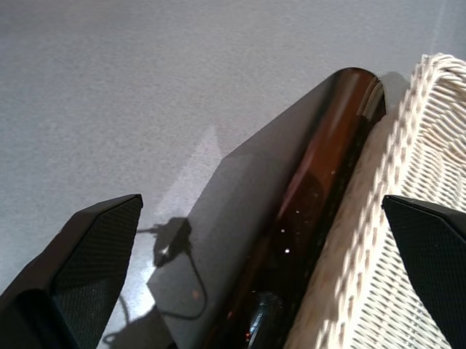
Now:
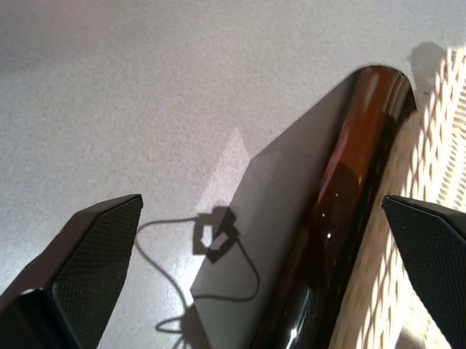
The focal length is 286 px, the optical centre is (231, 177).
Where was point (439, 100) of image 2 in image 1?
[412, 95]
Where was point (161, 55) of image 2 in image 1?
[143, 44]
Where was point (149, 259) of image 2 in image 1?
hidden
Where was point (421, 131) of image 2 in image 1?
[396, 123]
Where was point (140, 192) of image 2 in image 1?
[106, 178]
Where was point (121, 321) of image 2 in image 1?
hidden
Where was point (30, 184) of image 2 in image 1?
out of view
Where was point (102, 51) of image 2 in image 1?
[81, 29]
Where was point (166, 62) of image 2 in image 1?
[147, 51]
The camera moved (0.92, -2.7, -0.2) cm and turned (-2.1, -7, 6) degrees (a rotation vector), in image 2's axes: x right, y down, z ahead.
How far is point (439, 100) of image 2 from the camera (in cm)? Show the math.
Match in image 1: (412, 95)
Lens distortion: small
Without the rotation = (412, 95) rotated by (2.1, 7, -6) degrees = (457, 53)
Shift in y = 53 − 100 = -47 px
Pixels from centre = 53 − 177 = -124 px
Depth = (focal length × move down − pixels from centre × move ahead) ÷ shift = (286 × (-2.7) − (-124) × (-0.2)) ÷ (-47) = (-772.2 − 24.8) ÷ (-47) = -797 ÷ (-47) = 17.0 cm
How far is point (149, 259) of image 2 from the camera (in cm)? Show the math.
Match in image 1: hidden, so can't triangulate
Estimated depth ≈ 54.1 cm
